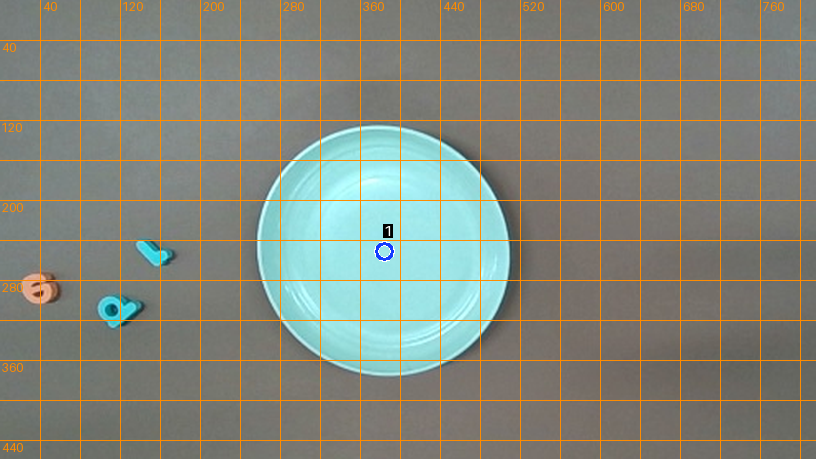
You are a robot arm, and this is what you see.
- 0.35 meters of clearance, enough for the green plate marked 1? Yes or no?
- Yes
